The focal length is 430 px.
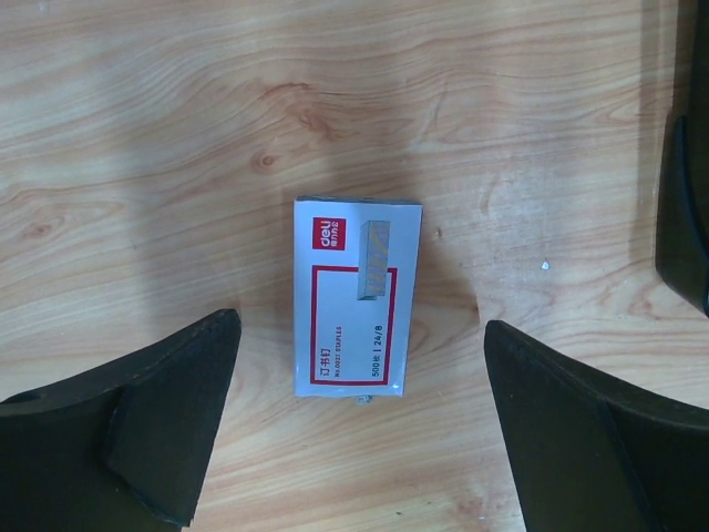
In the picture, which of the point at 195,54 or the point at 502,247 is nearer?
the point at 195,54

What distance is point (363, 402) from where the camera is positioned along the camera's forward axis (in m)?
0.17

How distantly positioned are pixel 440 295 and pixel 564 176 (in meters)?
0.06

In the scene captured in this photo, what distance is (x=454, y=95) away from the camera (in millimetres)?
133

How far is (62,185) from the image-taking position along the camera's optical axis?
0.13 m

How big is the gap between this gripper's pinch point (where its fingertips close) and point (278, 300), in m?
0.03

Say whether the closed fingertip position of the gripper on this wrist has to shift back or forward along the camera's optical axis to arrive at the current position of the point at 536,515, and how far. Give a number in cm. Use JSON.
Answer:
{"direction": "back", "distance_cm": 4.7}

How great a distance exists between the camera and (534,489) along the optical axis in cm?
10.3

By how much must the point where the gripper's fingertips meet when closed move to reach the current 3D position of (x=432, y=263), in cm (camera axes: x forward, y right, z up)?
(0.1, 2.5, 2.1)

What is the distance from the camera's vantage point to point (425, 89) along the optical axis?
0.13 metres

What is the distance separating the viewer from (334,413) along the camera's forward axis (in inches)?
6.66

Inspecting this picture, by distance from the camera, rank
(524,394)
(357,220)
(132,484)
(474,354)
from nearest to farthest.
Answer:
1. (132,484)
2. (524,394)
3. (357,220)
4. (474,354)

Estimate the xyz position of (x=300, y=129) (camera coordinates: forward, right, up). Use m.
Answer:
(0.133, -0.019, 0.043)

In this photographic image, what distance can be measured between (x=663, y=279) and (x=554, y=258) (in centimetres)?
4.3

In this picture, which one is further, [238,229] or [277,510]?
[277,510]

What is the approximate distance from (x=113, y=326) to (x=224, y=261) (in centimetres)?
4.7

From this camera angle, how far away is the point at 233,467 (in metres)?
0.17

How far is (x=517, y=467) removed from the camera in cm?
11.6

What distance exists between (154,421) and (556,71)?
5.75 inches

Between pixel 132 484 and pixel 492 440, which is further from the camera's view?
pixel 492 440

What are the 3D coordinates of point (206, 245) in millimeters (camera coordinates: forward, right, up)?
(143, -51, 8)

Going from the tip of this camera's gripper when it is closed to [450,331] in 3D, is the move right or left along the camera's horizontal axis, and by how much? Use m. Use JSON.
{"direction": "right", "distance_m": 0.034}

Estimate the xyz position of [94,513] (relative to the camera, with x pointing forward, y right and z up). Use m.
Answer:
(0.075, -0.047, -0.043)

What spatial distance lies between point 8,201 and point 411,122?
0.13 meters

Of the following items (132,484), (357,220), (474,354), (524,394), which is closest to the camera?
(132,484)

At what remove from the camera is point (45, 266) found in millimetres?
142

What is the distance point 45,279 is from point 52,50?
71 mm
